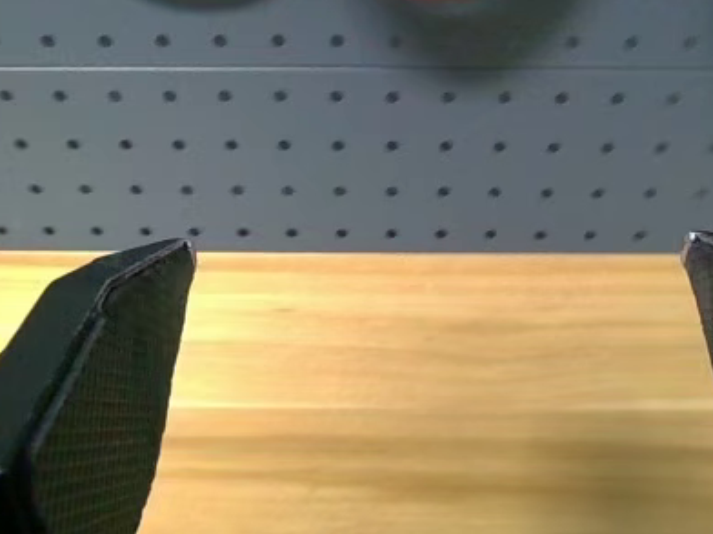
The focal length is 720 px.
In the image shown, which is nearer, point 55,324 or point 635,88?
point 55,324

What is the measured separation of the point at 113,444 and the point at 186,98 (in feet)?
0.83

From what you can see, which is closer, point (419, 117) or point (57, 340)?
point (57, 340)

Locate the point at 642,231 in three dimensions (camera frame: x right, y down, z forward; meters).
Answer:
(0.142, -0.018, 0.353)

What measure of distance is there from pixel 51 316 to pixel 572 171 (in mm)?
293

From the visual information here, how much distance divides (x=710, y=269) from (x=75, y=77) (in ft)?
0.90

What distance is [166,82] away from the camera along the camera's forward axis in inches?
11.86

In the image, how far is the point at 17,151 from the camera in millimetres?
325

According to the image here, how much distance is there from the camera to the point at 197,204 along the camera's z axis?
343 mm

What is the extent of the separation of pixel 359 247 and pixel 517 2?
0.14 metres

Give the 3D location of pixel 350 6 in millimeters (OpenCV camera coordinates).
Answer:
(-3, -104, 278)

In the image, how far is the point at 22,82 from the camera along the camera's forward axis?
30.2cm

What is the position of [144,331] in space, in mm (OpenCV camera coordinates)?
(-24, 7, 82)

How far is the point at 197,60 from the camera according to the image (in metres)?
0.29

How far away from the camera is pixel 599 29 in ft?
0.94

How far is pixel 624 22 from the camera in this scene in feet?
0.93

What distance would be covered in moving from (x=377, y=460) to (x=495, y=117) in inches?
6.23

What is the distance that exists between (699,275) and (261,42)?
22.9cm

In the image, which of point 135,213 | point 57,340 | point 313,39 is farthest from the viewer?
point 135,213

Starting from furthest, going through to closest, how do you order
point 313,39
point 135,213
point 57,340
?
point 135,213 > point 313,39 > point 57,340

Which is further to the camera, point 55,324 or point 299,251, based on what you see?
point 299,251

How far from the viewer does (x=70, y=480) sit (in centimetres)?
6.6

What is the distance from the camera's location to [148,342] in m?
0.08
